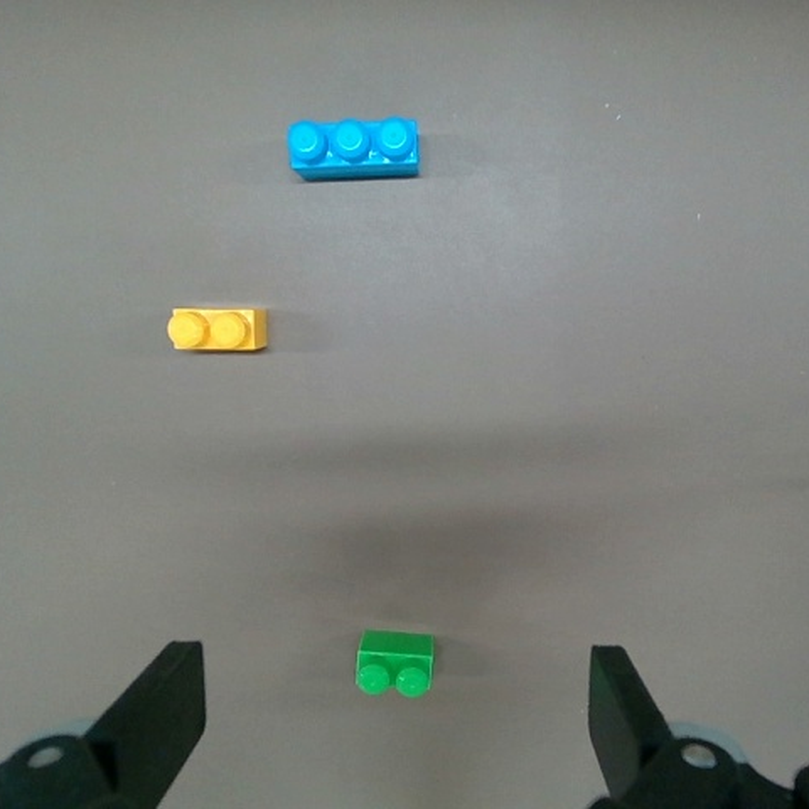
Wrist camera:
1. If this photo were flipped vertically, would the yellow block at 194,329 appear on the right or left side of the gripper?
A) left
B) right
A)
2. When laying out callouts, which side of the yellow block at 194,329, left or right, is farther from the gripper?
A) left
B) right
A)
